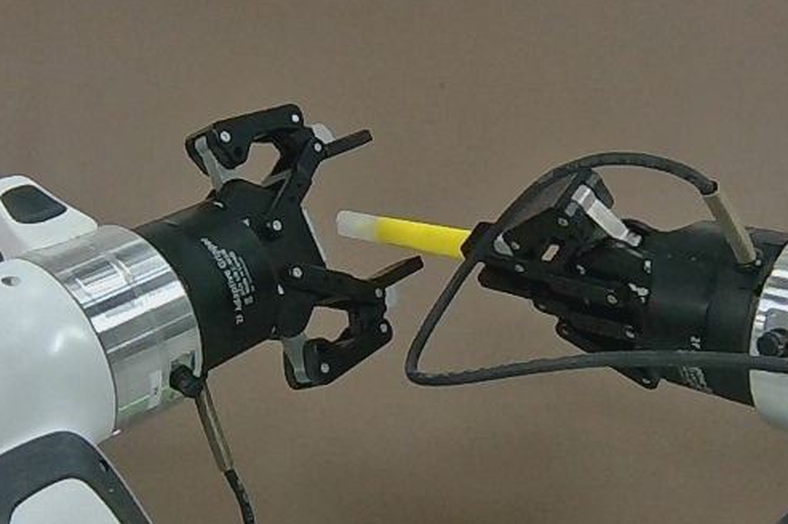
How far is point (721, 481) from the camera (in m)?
0.860
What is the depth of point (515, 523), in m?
0.855
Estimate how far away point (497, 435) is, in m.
0.862
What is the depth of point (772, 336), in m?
0.416
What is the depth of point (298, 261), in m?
0.564
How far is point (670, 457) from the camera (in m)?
0.859
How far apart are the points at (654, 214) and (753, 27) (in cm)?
18.6
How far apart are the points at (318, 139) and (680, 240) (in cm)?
21.3
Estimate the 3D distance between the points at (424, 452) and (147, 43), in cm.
40.9
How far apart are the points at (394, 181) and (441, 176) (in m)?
0.039
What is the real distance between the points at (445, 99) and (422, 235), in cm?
32.3
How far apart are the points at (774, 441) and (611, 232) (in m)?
0.451
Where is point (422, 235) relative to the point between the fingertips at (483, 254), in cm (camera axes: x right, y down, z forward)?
-3.3, -1.1, 2.1
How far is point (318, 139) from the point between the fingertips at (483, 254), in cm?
10.8
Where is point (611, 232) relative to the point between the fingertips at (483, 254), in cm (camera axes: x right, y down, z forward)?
5.3, -0.7, -10.0
